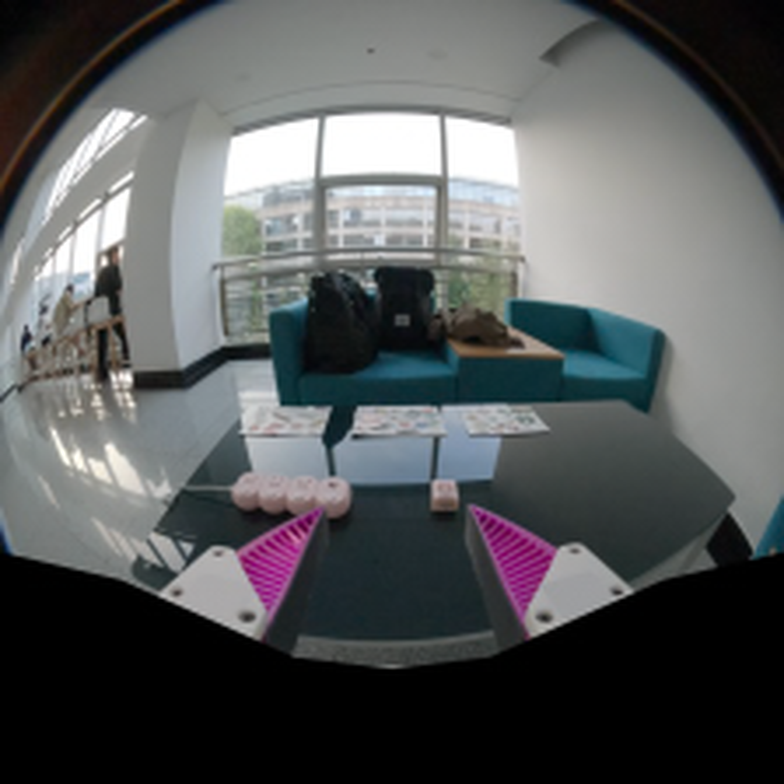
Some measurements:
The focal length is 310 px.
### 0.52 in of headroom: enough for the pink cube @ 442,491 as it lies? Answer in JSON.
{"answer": false}

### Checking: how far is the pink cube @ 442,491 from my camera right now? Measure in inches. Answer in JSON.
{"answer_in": 17.3}

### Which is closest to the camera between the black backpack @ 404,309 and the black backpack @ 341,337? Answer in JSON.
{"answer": "black backpack @ 341,337"}

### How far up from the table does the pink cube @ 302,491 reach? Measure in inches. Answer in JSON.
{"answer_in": 1.5}

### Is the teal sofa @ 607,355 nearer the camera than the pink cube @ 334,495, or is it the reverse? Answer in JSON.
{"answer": "pink cube"}

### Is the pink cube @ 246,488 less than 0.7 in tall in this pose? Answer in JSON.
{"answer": false}

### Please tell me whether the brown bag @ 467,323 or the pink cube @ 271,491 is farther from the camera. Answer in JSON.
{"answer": "brown bag"}

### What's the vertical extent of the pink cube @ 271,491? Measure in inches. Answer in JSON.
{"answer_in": 1.4}

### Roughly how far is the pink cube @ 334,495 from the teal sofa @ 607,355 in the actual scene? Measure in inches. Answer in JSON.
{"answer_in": 66.7}

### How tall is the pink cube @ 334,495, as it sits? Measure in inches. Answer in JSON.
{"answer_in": 1.4}

